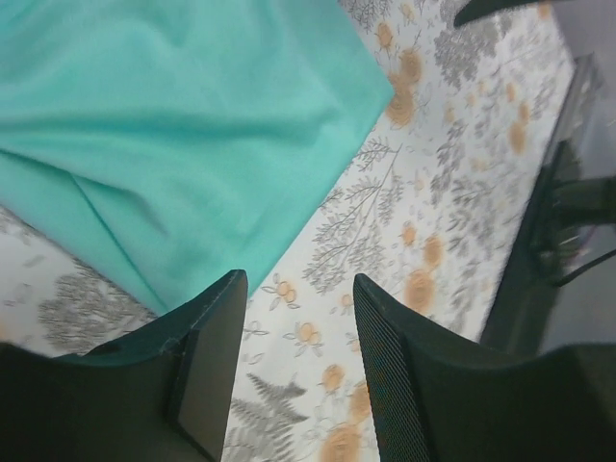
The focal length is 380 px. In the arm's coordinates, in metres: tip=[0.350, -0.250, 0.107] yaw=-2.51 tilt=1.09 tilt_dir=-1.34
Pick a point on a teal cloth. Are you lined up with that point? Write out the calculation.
Teal cloth: pixel (178, 134)
Spot straight below the gripper: (206, 274)
Error right in the picture ≈ -0.020 m
Error up in the picture ≈ 0.079 m
Picture right, in the arm's axes = (cos(yaw), sin(yaw)) = (cos(-2.51), sin(-2.51)) = (-0.807, -0.590)
Picture up, in the arm's axes = (-sin(yaw), cos(yaw)) = (0.590, -0.807)
Move = error right × picture right + error up × picture up = -0.020 × (-0.807, -0.590) + 0.079 × (0.590, -0.807) = (0.063, -0.052) m
New position = tip + move = (0.350, -0.250) + (0.063, -0.052) = (0.413, -0.302) m
Length of the move = √(0.063² + (-0.052)²) = 0.082 m
Lined up (within 0.02 m)? 0.082 ≥ 0.02, so no
